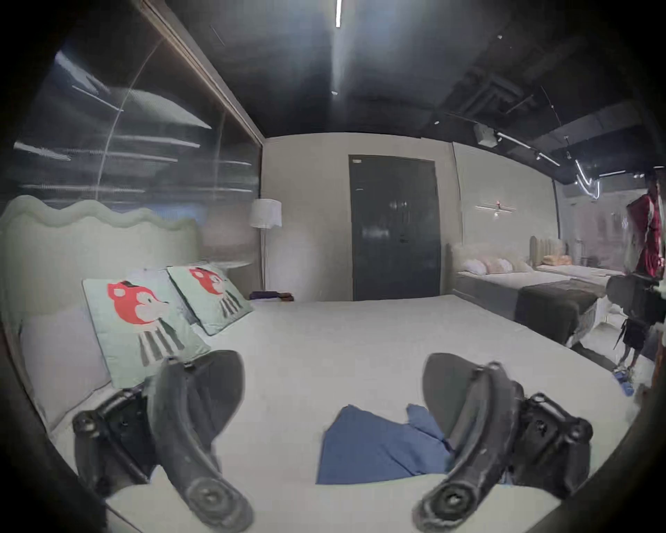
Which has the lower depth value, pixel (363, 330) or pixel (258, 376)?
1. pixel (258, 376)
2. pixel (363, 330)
1
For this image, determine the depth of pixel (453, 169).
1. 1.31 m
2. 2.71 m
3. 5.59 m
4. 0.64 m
2
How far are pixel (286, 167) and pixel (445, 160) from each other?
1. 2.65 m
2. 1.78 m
1
